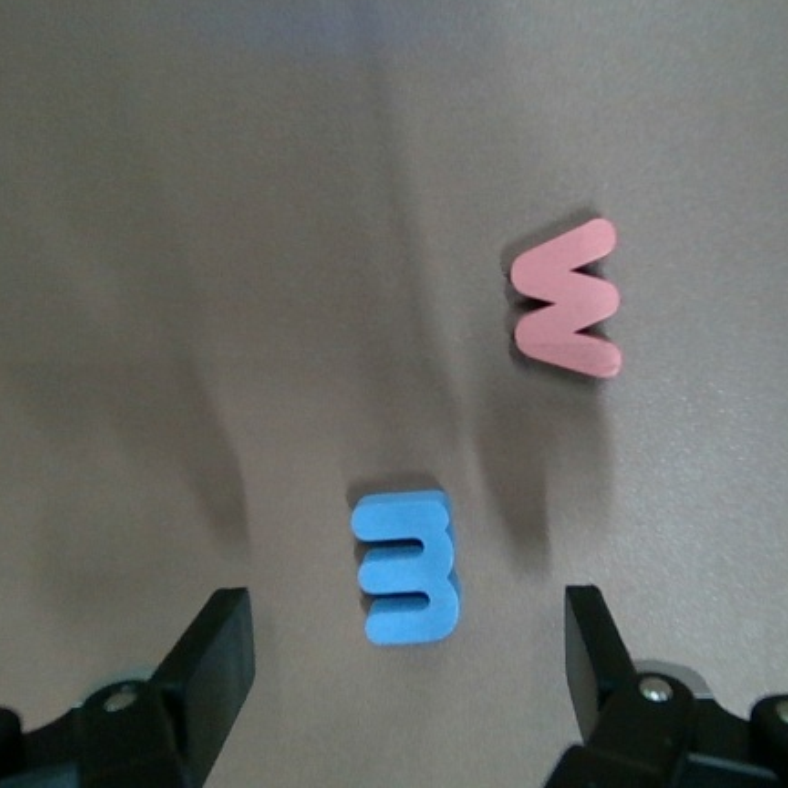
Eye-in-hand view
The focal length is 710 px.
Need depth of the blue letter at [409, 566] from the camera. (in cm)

It's about 17.4 centimeters away.

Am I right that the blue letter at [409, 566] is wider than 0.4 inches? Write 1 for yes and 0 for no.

1

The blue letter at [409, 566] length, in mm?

It's about 39 millimeters long.

